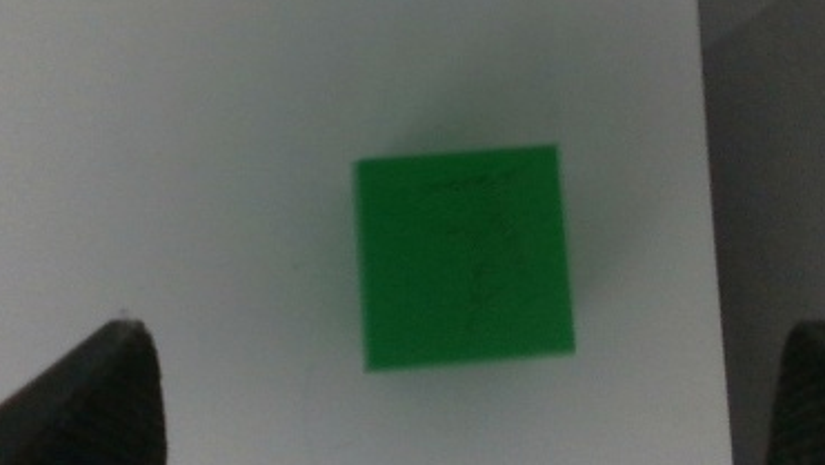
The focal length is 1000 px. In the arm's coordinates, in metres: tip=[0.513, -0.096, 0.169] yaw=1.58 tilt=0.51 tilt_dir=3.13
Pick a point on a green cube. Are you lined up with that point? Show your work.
Green cube: at (461, 259)
Where the gripper would land: (435, 348)
Error right in the picture ≈ 0.006 m
Error up in the picture ≈ 0.020 m
Picture right, in the arm's axes = (cos(yaw), sin(yaw)) = (cos(1.58), sin(1.58)) = (-0.009, 1.000)
Picture up, in the arm's axes = (-sin(yaw), cos(yaw)) = (-1.000, -0.009)
Move = error right · picture right + error up · picture up = 0.006 · (-0.009, 1.000) + 0.020 · (-1.000, -0.009) = (-0.020, 0.006) m
Target = tip + move = (0.513, -0.096) + (-0.020, 0.006) = (0.493, -0.090) m
Length of the move = √((-0.020)² + 0.006²) = 0.021 m
Lined up (within 0.02 m)? 0.021 ≥ 0.02, so no
